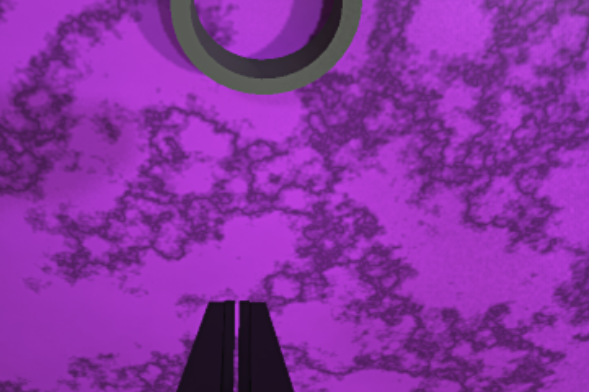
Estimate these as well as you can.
State the distance between the gripper fingertips and the roll of tape located at column 289, row 64. Report lengths in cm. Round it.
From the fingertips, the distance to the roll of tape located at column 289, row 64 comes to 20 cm.
